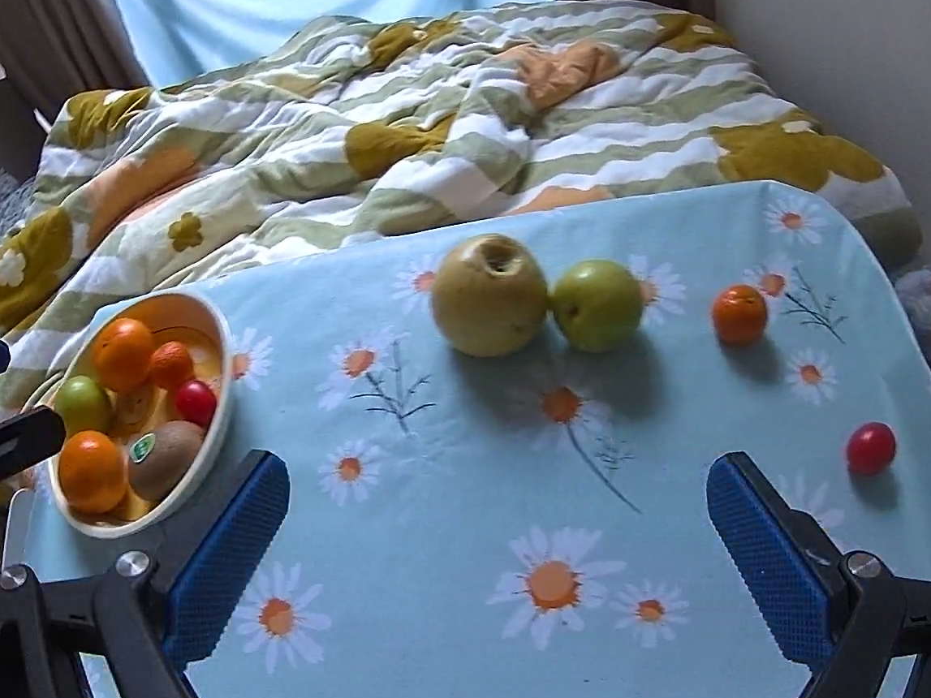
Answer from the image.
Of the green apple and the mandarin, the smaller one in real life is the mandarin.
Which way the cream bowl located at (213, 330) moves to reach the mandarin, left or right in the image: right.
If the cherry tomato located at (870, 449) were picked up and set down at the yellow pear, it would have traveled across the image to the left.
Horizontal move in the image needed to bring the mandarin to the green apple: left.
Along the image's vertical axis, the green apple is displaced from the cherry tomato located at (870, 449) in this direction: up.
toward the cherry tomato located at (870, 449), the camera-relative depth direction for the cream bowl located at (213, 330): closer
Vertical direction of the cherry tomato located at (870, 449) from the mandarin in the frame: down
